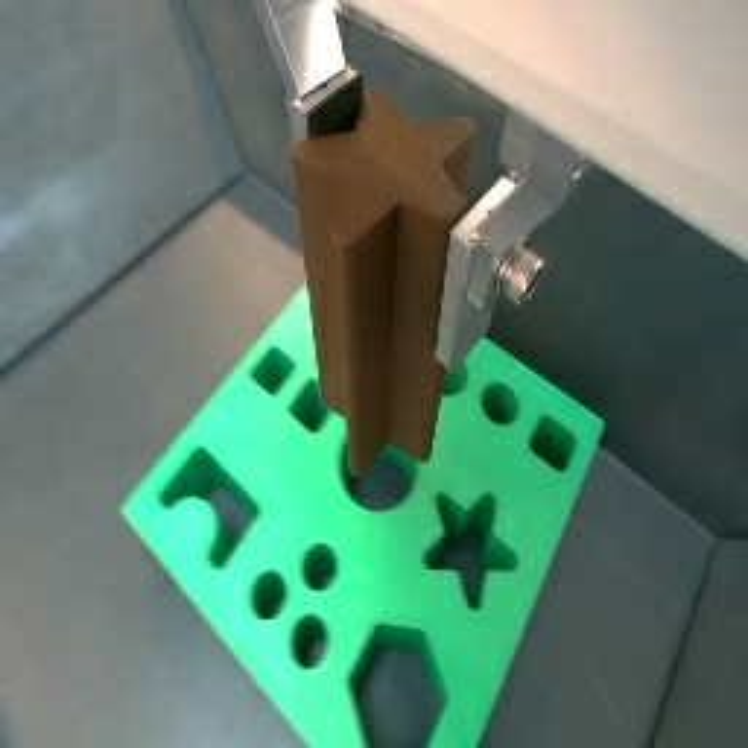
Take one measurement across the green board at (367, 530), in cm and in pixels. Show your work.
Actual span: about 24.4 cm
Edge pixels: (168, 451), (537, 598)
Span in the image = sqrt((537 - 168)^2 + (598 - 451)^2) = 397 px
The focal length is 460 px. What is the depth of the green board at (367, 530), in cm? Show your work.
Depth = focal length * actual span / span in the image = 460 * 24.4 / 397 = 28.3 cm
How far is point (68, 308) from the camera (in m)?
0.427
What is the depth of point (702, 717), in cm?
25.7
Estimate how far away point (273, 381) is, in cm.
35.6
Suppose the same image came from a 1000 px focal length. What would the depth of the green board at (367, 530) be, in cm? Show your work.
Depth = focal length * actual span / span in the image = 1000 * 24.4 / 397 = 61.5 cm
